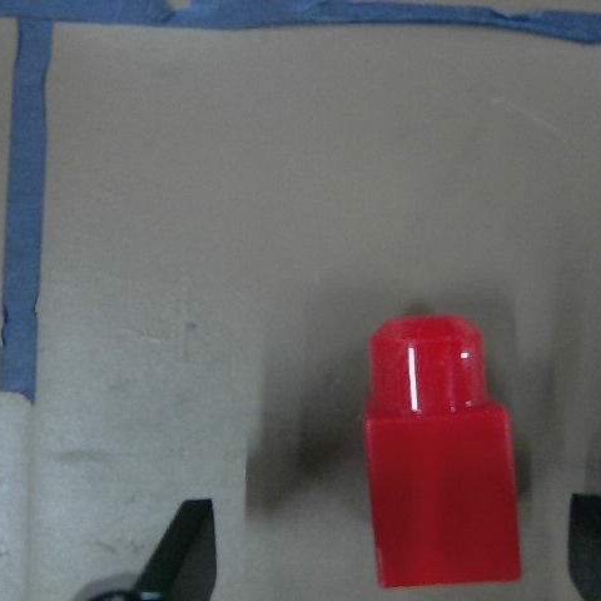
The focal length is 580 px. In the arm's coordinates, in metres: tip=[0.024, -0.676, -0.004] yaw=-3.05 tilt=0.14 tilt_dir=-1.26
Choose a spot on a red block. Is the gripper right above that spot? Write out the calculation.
Red block: pixel (438, 445)
Going straight down, the gripper lands at: (388, 510)
Error right in the image ~ 0.010 m
Error up in the image ~ 0.026 m
Image right, in the arm's axes = (cos(yaw), sin(yaw)) = (cos(-3.05), sin(-3.05)) = (-0.996, -0.091)
Image up, in the arm's axes = (-sin(yaw), cos(yaw)) = (0.091, -0.996)
Move = error right * image right + error up * image up = 0.010 * (-0.996, -0.091) + 0.026 * (0.091, -0.996) = (-0.008, -0.027) m
Target = tip + move = (0.024, -0.676) + (-0.008, -0.027) = (0.016, -0.703) m
Length of the move = sqrt((-0.008)**2 + (-0.027)**2) = 0.028 m
Lined up (within 0.02 m)? 0.028 >= 0.02, so no
